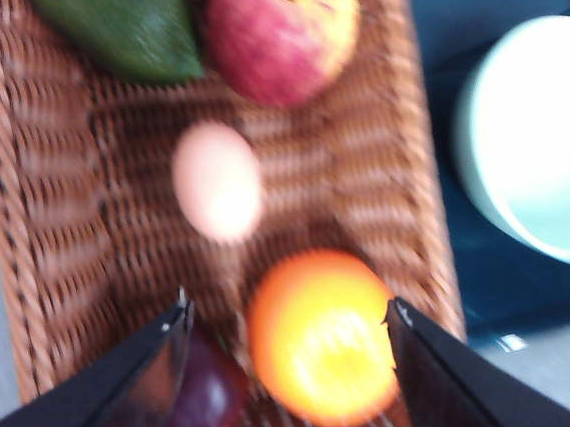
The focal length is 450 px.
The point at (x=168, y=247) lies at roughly 0.249 m from the camera.
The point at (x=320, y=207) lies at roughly 0.270 m from the camera.
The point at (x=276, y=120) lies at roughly 0.262 m from the camera.
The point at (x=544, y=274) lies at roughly 0.317 m from the camera.
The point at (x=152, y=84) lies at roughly 0.222 m from the camera.
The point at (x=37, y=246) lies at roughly 0.191 m from the camera.
